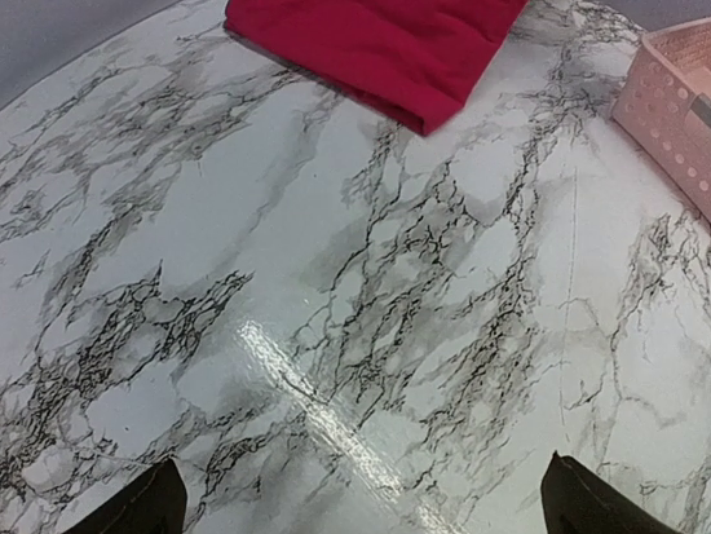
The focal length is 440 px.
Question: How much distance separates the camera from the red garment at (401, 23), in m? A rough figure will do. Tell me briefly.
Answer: 0.30 m.

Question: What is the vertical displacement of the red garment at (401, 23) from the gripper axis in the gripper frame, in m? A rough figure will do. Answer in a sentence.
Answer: Nudge it 0.13 m up.

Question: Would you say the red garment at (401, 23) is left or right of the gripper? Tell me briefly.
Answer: Right.

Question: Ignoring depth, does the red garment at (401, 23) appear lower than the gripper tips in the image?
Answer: No.

